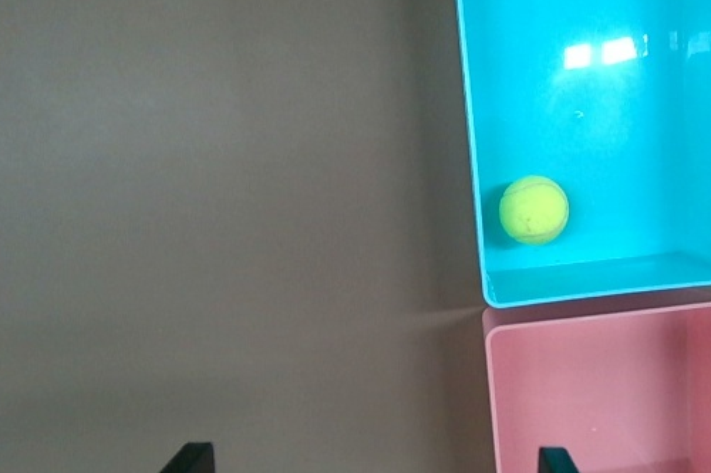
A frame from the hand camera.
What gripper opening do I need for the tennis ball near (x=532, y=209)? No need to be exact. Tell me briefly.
I'd put it at 6cm.
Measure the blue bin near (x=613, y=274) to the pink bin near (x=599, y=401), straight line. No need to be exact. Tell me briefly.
Close to 17cm.
